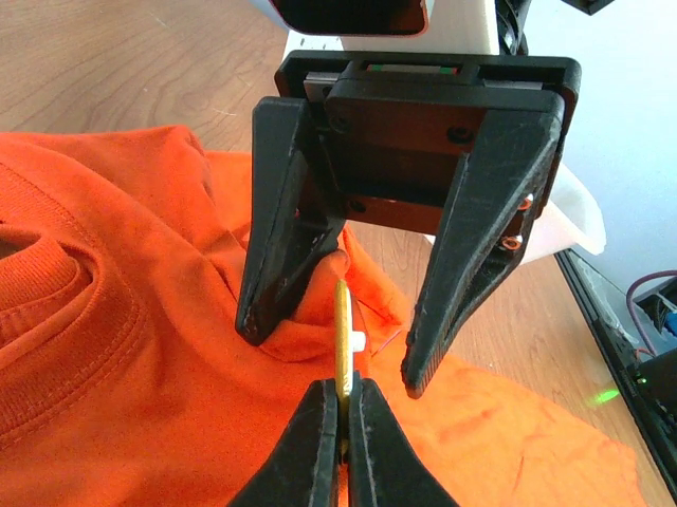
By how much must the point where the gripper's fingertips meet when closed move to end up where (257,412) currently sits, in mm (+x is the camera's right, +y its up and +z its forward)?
(-31, -25, 62)

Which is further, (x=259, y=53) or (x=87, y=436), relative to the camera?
(x=259, y=53)

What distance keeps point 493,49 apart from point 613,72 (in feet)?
1.871

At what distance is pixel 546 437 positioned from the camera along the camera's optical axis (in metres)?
0.287

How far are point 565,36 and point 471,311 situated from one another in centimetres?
57.5

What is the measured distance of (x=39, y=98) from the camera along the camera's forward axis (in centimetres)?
20.2

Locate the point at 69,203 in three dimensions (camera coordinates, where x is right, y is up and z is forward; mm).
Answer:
(-101, 20, 156)

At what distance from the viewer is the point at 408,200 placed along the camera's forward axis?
0.159 m

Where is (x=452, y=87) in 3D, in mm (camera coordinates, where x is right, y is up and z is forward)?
(34, 48, 119)

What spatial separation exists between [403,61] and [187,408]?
0.457 ft

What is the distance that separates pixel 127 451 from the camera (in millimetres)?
130

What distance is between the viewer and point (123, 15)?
0.297 m

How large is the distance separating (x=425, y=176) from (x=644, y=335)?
24.46 inches

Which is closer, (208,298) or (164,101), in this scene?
(208,298)

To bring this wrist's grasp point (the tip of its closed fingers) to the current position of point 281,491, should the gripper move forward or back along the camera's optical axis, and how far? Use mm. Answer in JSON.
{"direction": "back", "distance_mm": 41}

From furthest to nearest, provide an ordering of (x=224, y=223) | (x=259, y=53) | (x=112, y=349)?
(x=259, y=53) > (x=224, y=223) > (x=112, y=349)

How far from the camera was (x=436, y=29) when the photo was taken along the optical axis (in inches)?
5.01

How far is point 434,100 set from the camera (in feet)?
0.388

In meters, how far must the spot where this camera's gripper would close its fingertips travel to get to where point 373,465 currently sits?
0.035

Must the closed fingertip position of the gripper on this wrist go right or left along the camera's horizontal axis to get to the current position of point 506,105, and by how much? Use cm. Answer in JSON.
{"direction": "right", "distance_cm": 4.4}

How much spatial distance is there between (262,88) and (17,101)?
206 millimetres

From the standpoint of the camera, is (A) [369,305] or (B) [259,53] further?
(B) [259,53]

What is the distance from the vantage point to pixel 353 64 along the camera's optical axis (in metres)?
0.135

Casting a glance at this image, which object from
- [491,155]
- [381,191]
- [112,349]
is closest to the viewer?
[491,155]

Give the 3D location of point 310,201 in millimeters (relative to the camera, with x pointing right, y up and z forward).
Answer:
(-9, 20, 158)

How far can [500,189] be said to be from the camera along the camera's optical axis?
0.105 metres

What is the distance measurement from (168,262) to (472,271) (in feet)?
0.400
